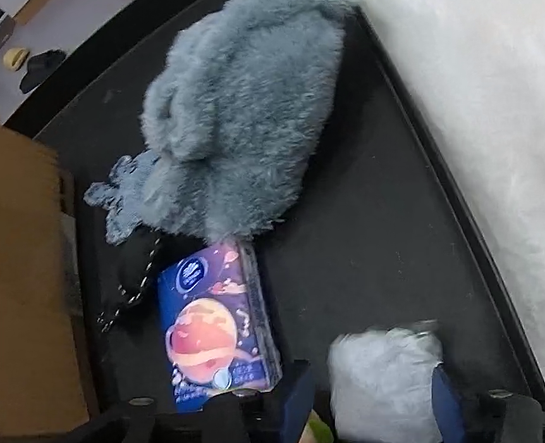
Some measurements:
Operator: Measure the straight-line distance from point (532, 417) to point (72, 173). Report lengths in centimeters.
Robot: 33 cm
Operator: What distance separates point (482, 84) from the camera (centimeters)?
Robot: 18 cm
Operator: Check: point (72, 173) nearer than 10 cm to camera?
Robot: No
Operator: Find the depth of point (304, 348). Report lengths in centimeters.
Robot: 19 cm
Operator: How far is point (43, 408) from me, looking through this camera (centimeters)?
Robot: 19 cm
Operator: Please tell me the depth of point (48, 301) as seen from the camera. Report lengths in centimeters.
Robot: 23 cm
Operator: What's the range from the camera to point (81, 141) (centimeters)?
Robot: 33 cm
